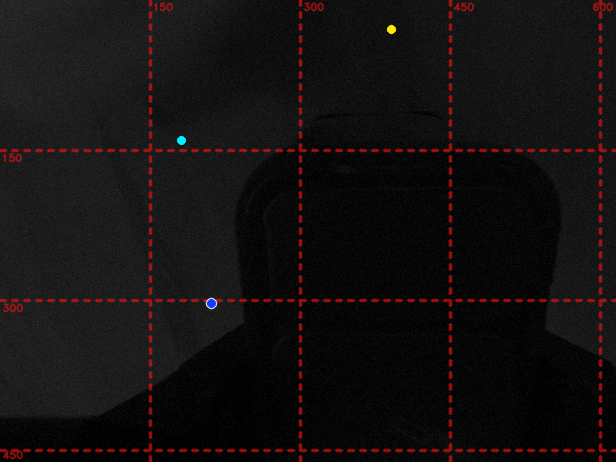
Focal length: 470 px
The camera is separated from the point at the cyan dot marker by 0.156 metres.
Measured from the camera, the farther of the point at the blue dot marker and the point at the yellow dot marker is the point at the blue dot marker.
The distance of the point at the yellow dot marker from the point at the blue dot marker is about 0.112 metres.
